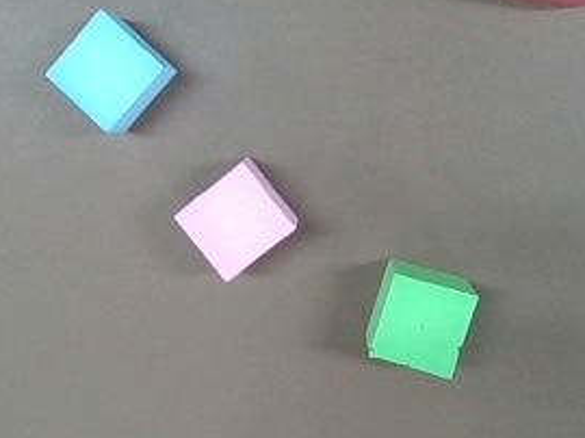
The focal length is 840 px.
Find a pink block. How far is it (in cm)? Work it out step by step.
Location: (241, 215)
Edge pixels: (199, 250), (274, 191)
Span in pixels = sqrt((274 - 199)**2 + (250 - 191)**2) = 95 px
Physical span ~ 6.6 cm
Depth = focal length * physical span / span in pixels = 840 * 6.6 / 95 = 58.4 cm
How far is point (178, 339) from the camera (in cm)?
65.6
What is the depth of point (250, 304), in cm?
64.8
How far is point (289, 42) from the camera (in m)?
0.620
